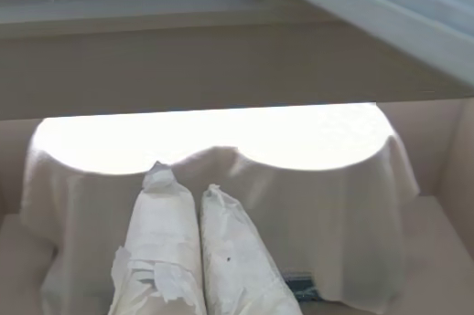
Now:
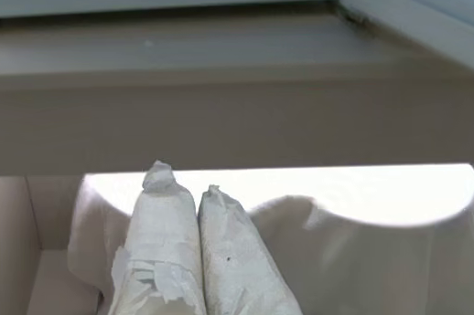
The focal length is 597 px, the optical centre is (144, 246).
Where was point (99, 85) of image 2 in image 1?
[20, 35]
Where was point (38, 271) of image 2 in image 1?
[0, 231]
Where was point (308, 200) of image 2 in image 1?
[233, 150]
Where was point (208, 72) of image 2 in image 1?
[113, 22]
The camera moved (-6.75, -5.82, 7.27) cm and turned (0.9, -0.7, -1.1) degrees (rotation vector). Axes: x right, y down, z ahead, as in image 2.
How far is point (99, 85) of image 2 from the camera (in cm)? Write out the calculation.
Same point in image 1: (20, 35)
Lens distortion: small
Without the rotation = (20, 35) rotated by (-0.9, 0.7, 1.1) degrees = (32, 44)
Shift in x = 32 − 99 = -67 px
Pixels from centre = 32 − 144 = -112 px
Depth = (focal length × move right − pixels from centre × move ahead) ÷ shift = (597 × (-6.75) − (-112) × 7.27) ÷ (-67) = (-4029.75 − (-814.24)) ÷ (-67) = -3215.51 ÷ (-67) = 48.0 cm
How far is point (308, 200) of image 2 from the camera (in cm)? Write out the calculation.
Same point in image 1: (233, 150)
Lens distortion: small
Without the rotation = (233, 150) rotated by (-0.9, 0.7, 1.1) degrees = (242, 161)
Shift in x = 242 − 308 = -66 px
Pixels from centre = 242 − 144 = 98 px
Depth = (focal length × move right − pixels from centre × move ahead) ÷ shift = (597 × (-6.75) − 98 × 7.27) ÷ (-66) = (-4029.75 − 712.46) ÷ (-66) = -4742.21 ÷ (-66) = 71.9 cm
